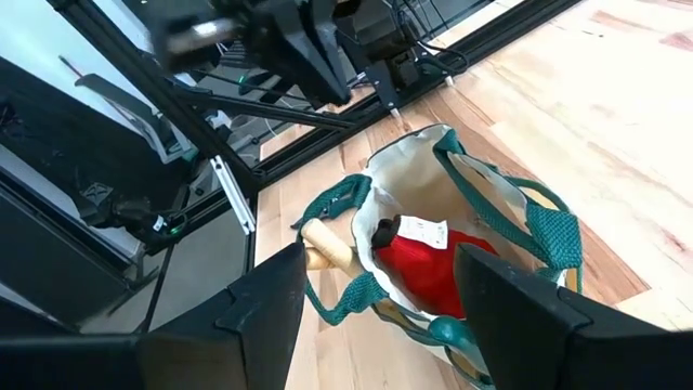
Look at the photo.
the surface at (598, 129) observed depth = 39 cm
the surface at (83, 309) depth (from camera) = 233 cm
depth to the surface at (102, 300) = 236 cm
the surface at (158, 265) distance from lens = 242 cm
